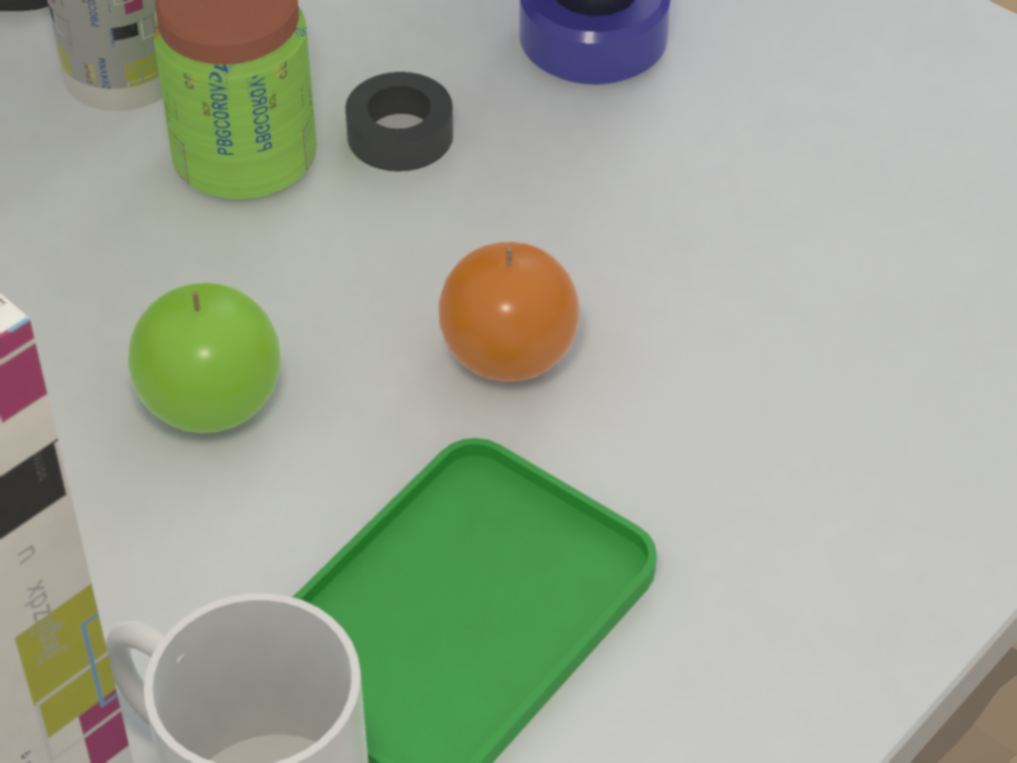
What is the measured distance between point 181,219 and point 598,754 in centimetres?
36.3

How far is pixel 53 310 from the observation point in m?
1.058

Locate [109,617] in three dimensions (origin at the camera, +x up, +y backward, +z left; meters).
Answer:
(-0.099, -0.941, 0.167)

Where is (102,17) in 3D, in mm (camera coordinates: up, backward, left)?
(179, -1106, 200)

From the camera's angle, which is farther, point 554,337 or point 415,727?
point 554,337

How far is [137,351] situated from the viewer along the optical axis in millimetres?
977

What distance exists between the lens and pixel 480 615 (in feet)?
3.078

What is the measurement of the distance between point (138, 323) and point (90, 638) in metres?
0.261

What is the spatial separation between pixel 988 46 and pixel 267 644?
0.555m

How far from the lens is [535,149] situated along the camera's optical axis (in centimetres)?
113.3

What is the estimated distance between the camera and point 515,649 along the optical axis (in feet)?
3.041

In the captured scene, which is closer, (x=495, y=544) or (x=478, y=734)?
(x=478, y=734)

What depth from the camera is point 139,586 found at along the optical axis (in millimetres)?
952

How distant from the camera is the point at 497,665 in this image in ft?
3.024

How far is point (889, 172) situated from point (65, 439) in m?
0.426

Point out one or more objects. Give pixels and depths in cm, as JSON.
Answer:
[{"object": "mug", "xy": [245, 684], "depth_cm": 86.9}]

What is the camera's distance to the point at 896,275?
107.4 centimetres

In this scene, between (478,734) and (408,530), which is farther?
(408,530)
